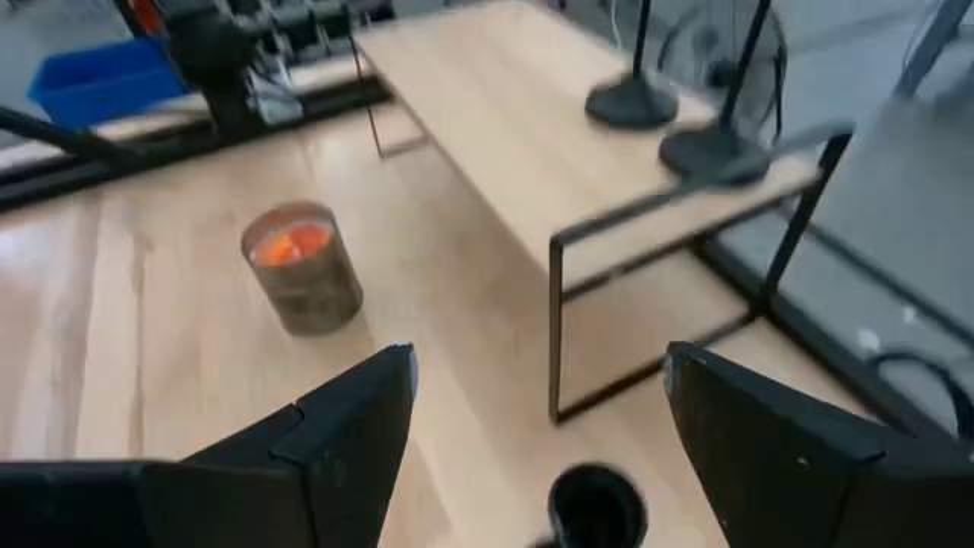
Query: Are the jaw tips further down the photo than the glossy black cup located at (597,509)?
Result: no
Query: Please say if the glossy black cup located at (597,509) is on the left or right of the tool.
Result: right
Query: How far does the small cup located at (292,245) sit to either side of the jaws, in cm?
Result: left by 17.5 cm
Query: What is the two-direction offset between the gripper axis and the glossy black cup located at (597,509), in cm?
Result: right by 2.8 cm, down by 8.5 cm
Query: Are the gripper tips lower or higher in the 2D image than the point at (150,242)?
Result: lower
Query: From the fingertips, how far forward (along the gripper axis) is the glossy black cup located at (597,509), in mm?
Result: about 39 mm
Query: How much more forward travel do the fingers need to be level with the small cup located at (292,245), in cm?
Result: about 29.5 cm
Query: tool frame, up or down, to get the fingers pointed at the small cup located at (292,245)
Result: down
